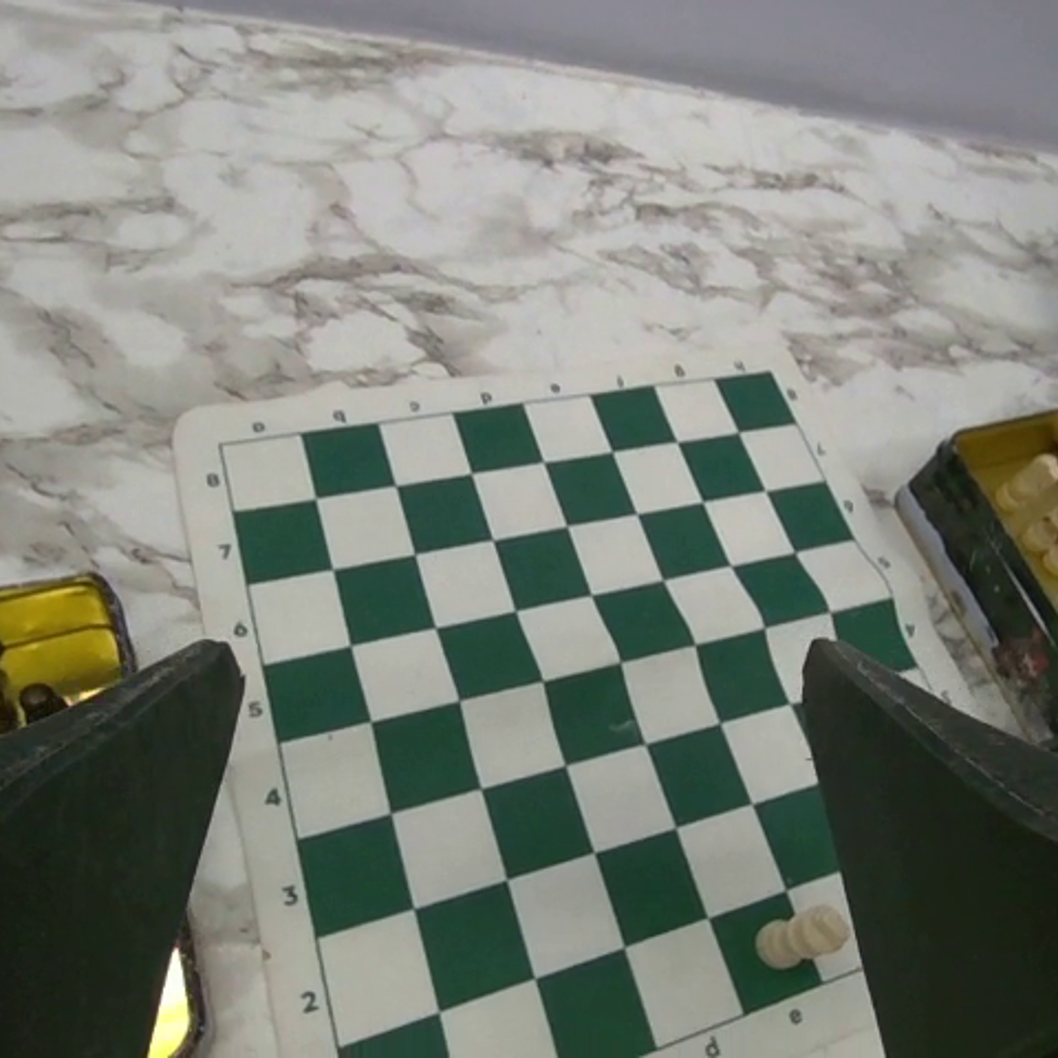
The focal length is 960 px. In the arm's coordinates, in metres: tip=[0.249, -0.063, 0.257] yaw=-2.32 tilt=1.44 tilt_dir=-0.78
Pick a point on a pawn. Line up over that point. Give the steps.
Pawn: pixel (805, 937)
Spot straight below the gripper: (394, 936)
Gap right in the picture ≈ 0.144 m
Gap up in the picture ≈ -0.003 m
Picture right, in the arm's axes = (cos(yaw), sin(yaw)) = (cos(-2.32), sin(-2.32)) = (-0.681, -0.732)
Picture up, in the arm's axes = (-sin(yaw), cos(yaw)) = (0.732, -0.681)
Move = gap right × picture right + gap up × picture up = 0.144 × (-0.681, -0.732) + (-0.003) × (0.732, -0.681) = (-0.100, -0.103) m
New position = tip + move = (0.249, -0.063) + (-0.100, -0.103) = (0.149, -0.166) m
Distance to move = √((-0.100)² + (-0.103)²) = 0.144 m
Lined up already (within 0.02 m)? 0.144 ≥ 0.02, so no
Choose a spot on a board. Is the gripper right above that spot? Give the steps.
Board: pixel (532, 567)
Spot straight below the gripper: (394, 936)
Gap right in the picture ≈ 0.049 m
Gap up in the picture ≈ 0.160 m
Picture right, in the arm's axes = (cos(yaw), sin(yaw)) = (cos(-2.32), sin(-2.32)) = (-0.681, -0.732)
Picture up, in the arm's axes = (-sin(yaw), cos(yaw)) = (0.732, -0.681)
Move = gap right × picture right + gap up × picture up = 0.049 × (-0.681, -0.732) + 0.160 × (0.732, -0.681) = (0.084, -0.145) m
New position = tip + move = (0.249, -0.063) + (0.084, -0.145) = (0.333, -0.208) m
Distance to move = √(0.084² + (-0.145)²) = 0.168 m
Lined up (within 0.02 m)? 0.168 ≥ 0.02, so no
